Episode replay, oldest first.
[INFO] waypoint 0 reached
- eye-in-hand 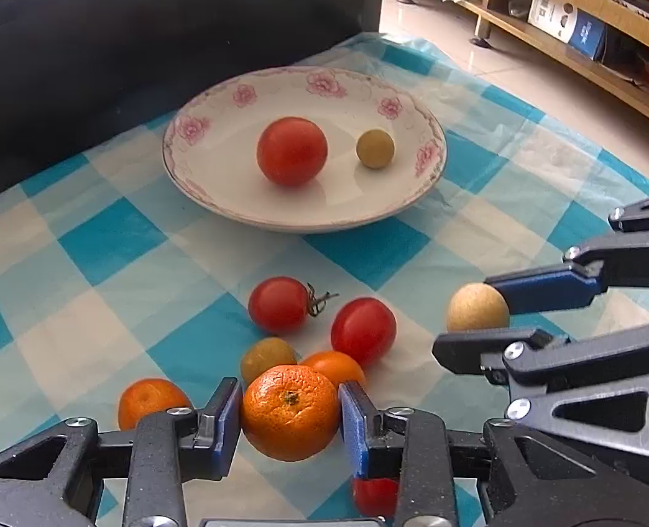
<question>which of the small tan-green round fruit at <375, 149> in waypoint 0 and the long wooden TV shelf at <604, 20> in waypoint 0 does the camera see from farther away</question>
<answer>The long wooden TV shelf.</answer>
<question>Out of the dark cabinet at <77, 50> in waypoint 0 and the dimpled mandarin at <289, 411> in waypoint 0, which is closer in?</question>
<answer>The dimpled mandarin.</answer>
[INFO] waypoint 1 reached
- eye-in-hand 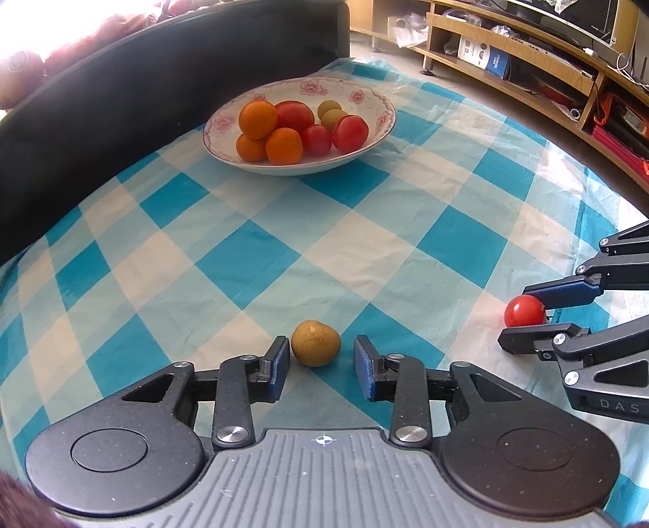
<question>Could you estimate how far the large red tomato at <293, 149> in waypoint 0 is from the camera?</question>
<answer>About 260 mm.</answer>
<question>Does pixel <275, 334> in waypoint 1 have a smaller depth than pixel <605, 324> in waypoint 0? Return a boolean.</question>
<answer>True</answer>
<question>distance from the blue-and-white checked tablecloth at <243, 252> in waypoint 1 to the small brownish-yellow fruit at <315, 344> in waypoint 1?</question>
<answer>About 92 mm.</answer>
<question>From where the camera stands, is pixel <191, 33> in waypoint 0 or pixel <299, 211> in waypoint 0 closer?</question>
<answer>Pixel <299, 211> in waypoint 0.</answer>
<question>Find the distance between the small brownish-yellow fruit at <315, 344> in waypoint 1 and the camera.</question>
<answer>About 143 mm.</answer>
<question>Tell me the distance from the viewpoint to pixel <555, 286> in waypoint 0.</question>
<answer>About 155 mm.</answer>
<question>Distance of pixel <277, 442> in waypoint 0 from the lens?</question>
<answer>About 127 mm.</answer>
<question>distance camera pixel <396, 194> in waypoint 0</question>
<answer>About 271 mm.</answer>
